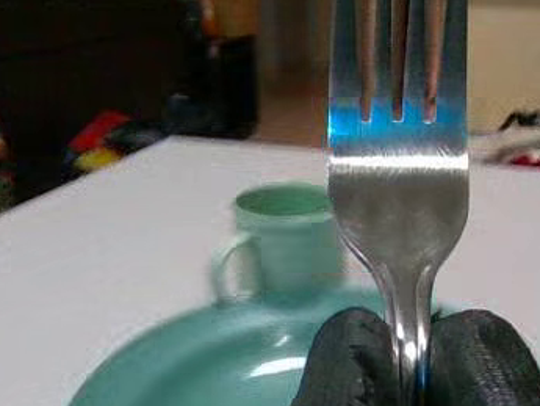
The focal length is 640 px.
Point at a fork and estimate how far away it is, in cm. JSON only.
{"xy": [398, 168], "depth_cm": 11.4}
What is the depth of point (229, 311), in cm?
36.3
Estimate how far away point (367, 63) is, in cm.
11.5
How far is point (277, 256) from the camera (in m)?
0.370
